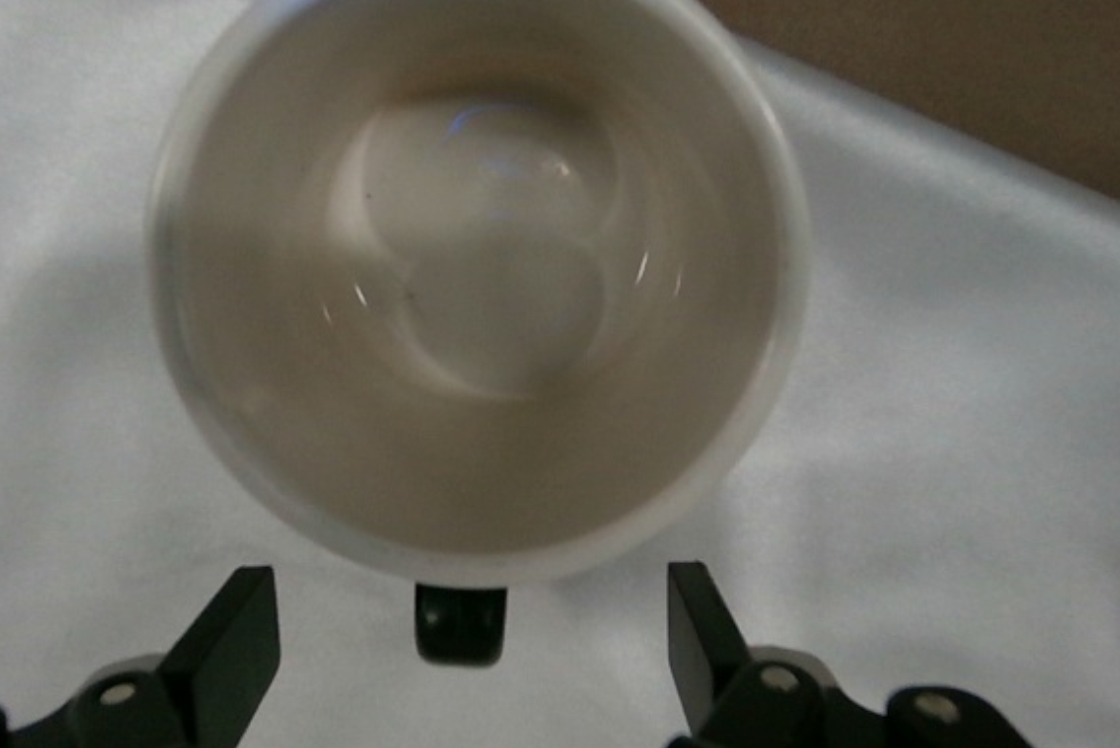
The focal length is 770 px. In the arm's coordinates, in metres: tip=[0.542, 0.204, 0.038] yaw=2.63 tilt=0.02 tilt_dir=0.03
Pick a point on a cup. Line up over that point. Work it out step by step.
Cup: at (482, 218)
Going straight down, the gripper lands at: (484, 506)
Offset right in the image ≈ 0.001 m
Offset up in the image ≈ 0.078 m
Image right, in the arm's axes = (cos(yaw), sin(yaw)) = (cos(2.63), sin(2.63)) = (-0.872, 0.490)
Image up, in the arm's axes = (-sin(yaw), cos(yaw)) = (-0.490, -0.872)
Move = offset right × image right + offset up × image up = 0.001 × (-0.872, 0.490) + 0.078 × (-0.490, -0.872) = (-0.039, -0.068) m
New position = tip + move = (0.542, 0.204) + (-0.039, -0.068) = (0.503, 0.136) m
Distance to move = √((-0.039)² + (-0.068)²) = 0.078 m
Already lined up (within 0.02 m)? 0.078 ≥ 0.02, so no
